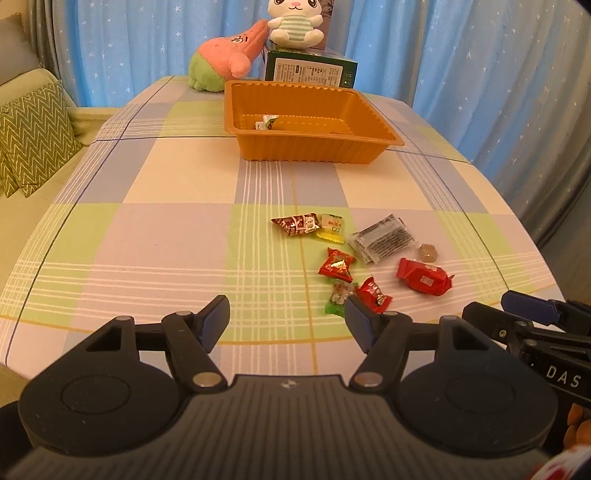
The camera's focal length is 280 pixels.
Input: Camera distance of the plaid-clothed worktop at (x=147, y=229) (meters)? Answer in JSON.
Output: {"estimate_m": 0.280}
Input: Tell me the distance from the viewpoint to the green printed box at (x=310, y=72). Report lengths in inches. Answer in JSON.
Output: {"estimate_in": 20.8}
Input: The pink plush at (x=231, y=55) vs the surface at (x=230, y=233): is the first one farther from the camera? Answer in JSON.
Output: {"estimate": true}
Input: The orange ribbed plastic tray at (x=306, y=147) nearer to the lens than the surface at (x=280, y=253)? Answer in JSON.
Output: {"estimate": false}
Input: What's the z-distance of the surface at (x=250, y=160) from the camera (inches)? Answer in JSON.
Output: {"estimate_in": 15.7}
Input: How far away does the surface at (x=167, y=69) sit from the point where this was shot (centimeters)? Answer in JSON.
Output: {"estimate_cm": 87.3}
